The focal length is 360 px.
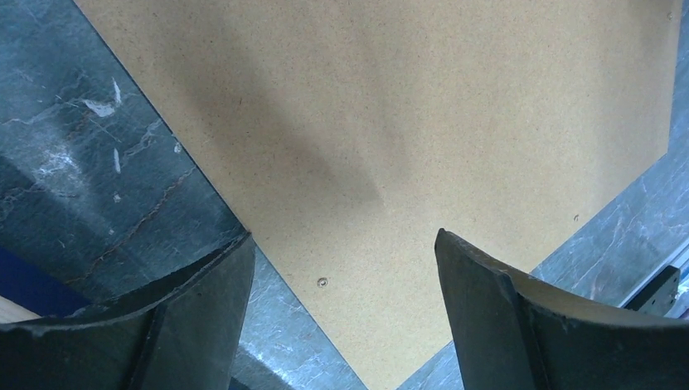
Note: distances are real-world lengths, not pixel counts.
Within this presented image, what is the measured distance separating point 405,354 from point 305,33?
19.5cm

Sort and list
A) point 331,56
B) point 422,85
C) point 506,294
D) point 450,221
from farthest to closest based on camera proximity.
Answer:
point 450,221 → point 422,85 → point 331,56 → point 506,294

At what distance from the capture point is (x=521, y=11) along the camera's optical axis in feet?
0.581

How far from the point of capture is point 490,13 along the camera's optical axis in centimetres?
16.9

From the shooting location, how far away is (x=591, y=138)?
0.242 m

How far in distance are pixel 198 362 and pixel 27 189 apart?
77mm

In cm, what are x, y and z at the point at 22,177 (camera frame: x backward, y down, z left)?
(-11.0, -0.5, 9.8)

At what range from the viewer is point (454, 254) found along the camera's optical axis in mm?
123

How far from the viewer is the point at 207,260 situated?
4.35 inches

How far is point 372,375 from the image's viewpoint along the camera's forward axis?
22.1 centimetres

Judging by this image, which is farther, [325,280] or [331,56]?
[325,280]

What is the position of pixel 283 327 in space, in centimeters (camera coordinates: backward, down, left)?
(-17.6, 6.5, 3.0)

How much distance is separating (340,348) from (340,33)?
16.0 centimetres

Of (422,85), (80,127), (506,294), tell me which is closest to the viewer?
(506,294)

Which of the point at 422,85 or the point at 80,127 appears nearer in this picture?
the point at 80,127

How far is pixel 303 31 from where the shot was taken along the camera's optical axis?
13.3 cm

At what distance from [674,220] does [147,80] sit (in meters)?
0.477

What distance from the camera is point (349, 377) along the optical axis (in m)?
0.211

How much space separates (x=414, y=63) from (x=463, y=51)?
29mm

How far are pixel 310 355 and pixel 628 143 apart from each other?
0.276 m

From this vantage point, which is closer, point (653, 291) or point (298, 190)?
point (298, 190)

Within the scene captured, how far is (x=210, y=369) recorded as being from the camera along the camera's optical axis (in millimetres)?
101

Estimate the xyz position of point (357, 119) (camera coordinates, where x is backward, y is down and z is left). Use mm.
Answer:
(-156, -32, -6)
